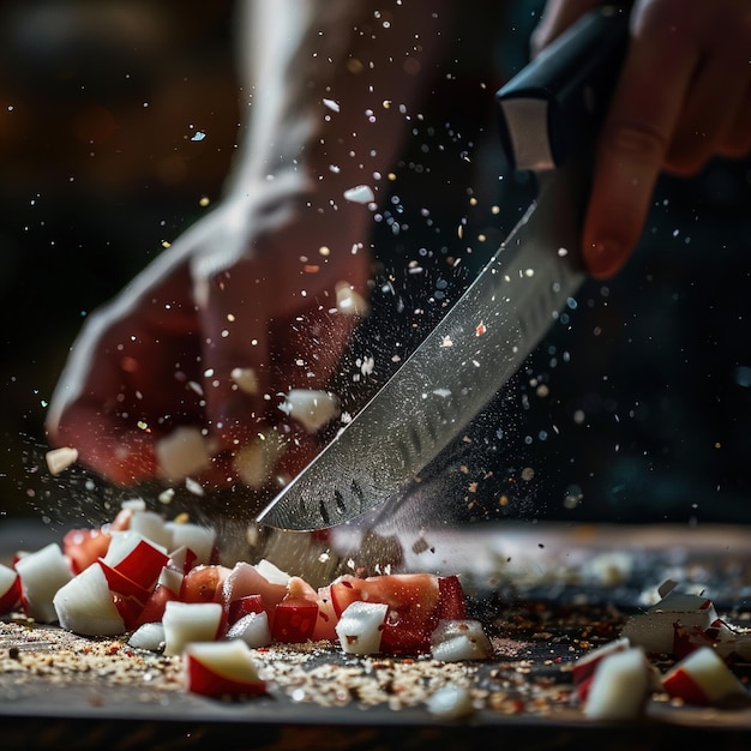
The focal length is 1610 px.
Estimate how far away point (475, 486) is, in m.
0.659
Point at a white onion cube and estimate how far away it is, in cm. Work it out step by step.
Position in the image: (361, 628)
Opposite edges: (349, 653), (373, 602)
Size in pixels = √((373 − 349)² + (653 − 602)²) = 56 px
Actual size ≈ 2.0 cm
Depth = focal length × actual size / size in pixels = 1610 × 2.0 / 56 = 57.5 cm
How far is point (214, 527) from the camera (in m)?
0.664
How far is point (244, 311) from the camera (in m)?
0.704
